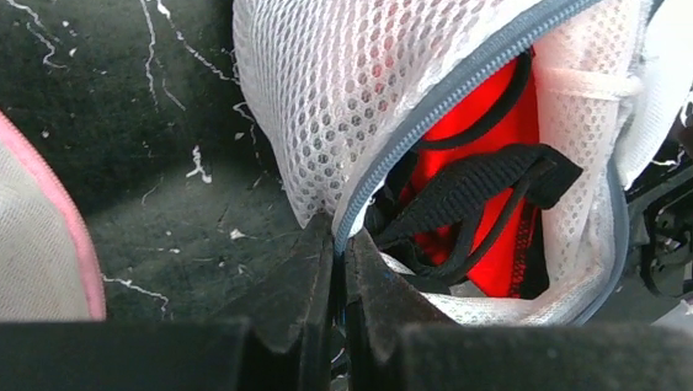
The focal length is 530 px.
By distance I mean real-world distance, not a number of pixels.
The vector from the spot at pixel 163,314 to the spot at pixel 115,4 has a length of 4.8 in.
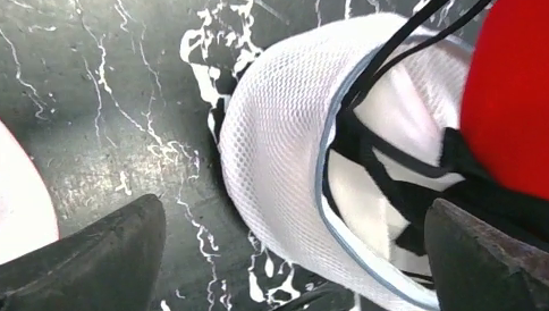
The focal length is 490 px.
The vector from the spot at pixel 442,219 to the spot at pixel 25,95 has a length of 9.6 in.
